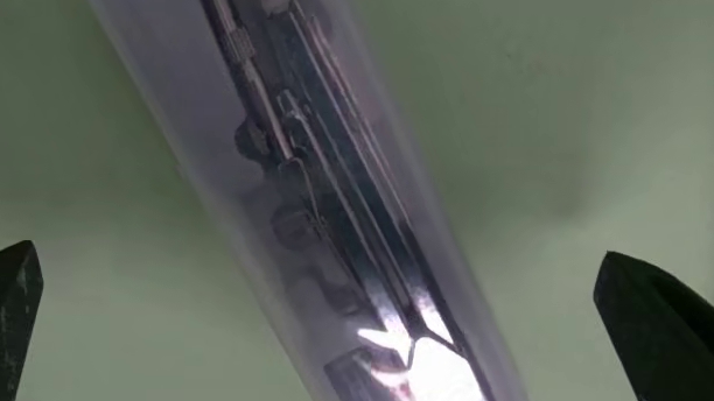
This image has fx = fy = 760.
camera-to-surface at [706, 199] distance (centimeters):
15.0
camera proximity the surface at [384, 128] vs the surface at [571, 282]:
surface at [384, 128]
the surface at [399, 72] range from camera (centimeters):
13.6
